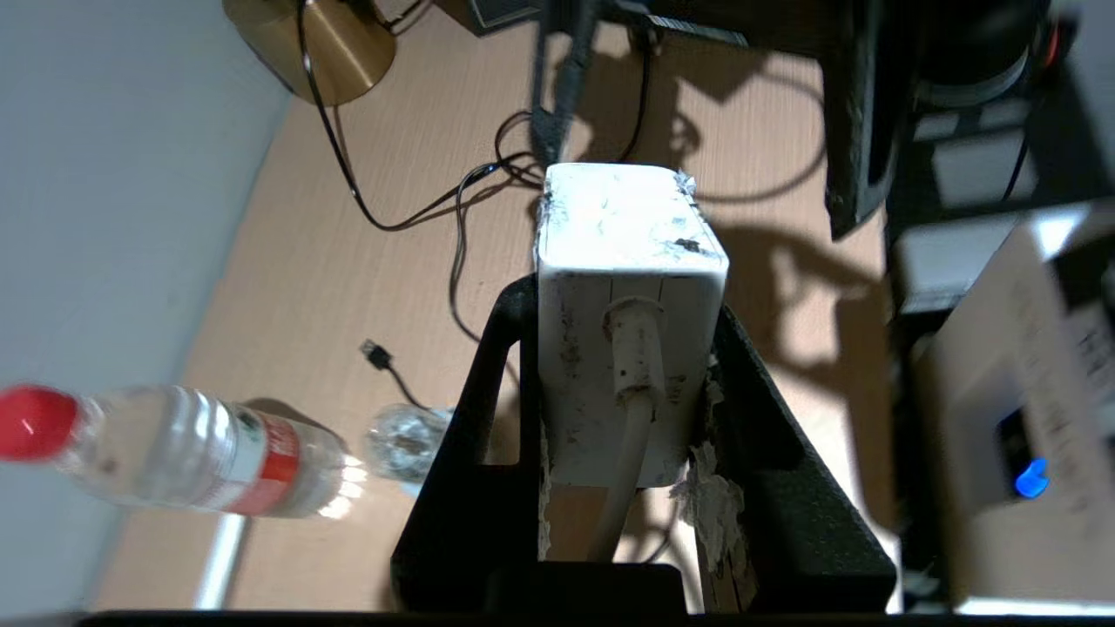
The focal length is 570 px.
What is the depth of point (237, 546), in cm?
44.5
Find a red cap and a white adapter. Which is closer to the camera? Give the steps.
Red cap: pixel (37, 407), depth ~ 25.8 cm
White adapter: pixel (629, 246), depth ~ 8.9 cm
Depths: 8.9 < 25.8
Closer: white adapter
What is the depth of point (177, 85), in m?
0.510
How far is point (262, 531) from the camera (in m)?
0.448
